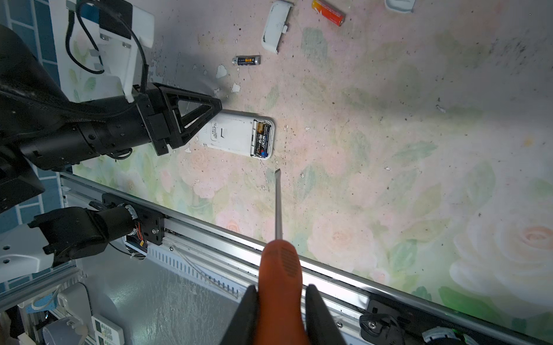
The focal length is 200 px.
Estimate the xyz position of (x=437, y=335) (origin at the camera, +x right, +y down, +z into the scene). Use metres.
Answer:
(0.202, 0.191, 0.236)

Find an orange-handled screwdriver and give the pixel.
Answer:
(278, 265)

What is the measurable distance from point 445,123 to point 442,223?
10.9cm

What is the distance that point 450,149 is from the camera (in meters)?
0.22

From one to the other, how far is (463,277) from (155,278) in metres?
0.58

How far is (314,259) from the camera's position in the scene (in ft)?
1.00

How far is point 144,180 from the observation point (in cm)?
43.7

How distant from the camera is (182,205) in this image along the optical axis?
40.0cm

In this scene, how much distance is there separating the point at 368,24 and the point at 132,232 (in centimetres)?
55.7

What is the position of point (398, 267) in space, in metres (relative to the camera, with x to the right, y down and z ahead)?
(0.163, 0.119, 0.257)

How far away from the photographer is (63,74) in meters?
0.49

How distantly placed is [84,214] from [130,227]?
3.29 inches

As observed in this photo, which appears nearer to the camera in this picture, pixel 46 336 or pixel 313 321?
pixel 313 321

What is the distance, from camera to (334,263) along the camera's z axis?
0.958ft

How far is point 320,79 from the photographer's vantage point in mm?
265

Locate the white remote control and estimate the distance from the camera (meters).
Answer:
[230, 134], 0.310 meters

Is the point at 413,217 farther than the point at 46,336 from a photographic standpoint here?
No

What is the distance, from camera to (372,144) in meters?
0.25

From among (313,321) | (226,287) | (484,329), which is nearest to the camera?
(313,321)
